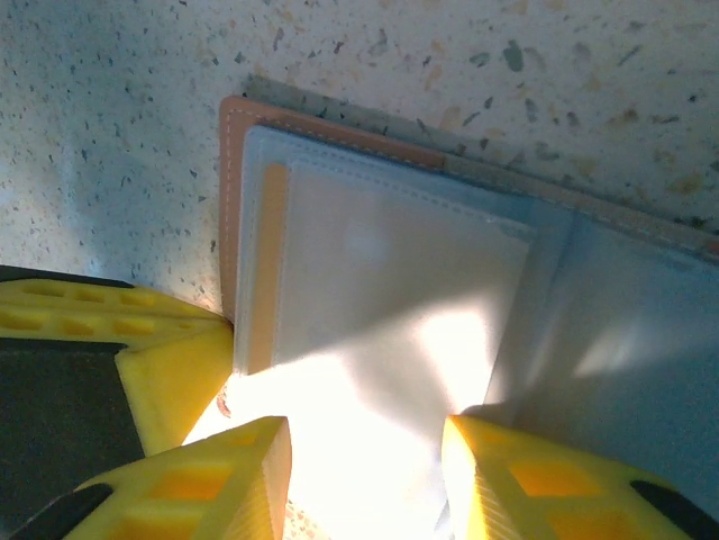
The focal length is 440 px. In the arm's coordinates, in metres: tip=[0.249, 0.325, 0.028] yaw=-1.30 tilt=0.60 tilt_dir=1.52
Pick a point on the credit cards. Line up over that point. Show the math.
Credit cards: pixel (267, 271)
Where the gripper would land: (395, 410)
Offset right in the image ≈ -0.038 m
Offset up in the image ≈ 0.028 m
Image right, in the arm's axes = (cos(yaw), sin(yaw)) = (cos(-1.30), sin(-1.30)) = (0.267, -0.964)
Image up, in the arm's axes = (-sin(yaw), cos(yaw)) = (0.964, 0.267)
Move = offset right · image right + offset up · image up = -0.038 · (0.267, -0.964) + 0.028 · (0.964, 0.267) = (0.017, 0.044) m
Goal = tip + move = (0.249, 0.325) + (0.017, 0.044) = (0.266, 0.369) m
Distance to move = √(0.017² + 0.044²) = 0.047 m
Lined up already (within 0.02 m)? 0.047 ≥ 0.02, so no
